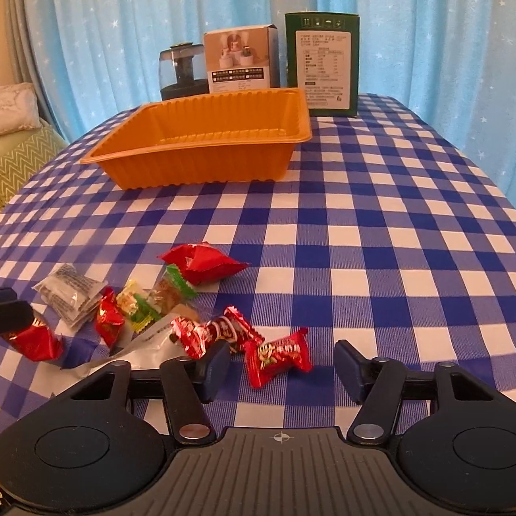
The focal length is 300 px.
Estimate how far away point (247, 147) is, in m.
0.279
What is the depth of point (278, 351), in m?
0.162
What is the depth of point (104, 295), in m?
0.191
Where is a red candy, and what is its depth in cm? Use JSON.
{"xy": [110, 321], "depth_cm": 17.7}
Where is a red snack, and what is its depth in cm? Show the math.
Pixel: (269, 359)
Edge pixels: (245, 366), (308, 351)
Span in pixels = √((308 − 245)² + (366 − 351)²) = 65 px
True span ≈ 3.7 cm
Depth = focal length × true span ÷ span in pixels = 300 × 3.7 ÷ 65 = 17.1 cm
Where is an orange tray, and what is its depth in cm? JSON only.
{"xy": [179, 149], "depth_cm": 28.0}
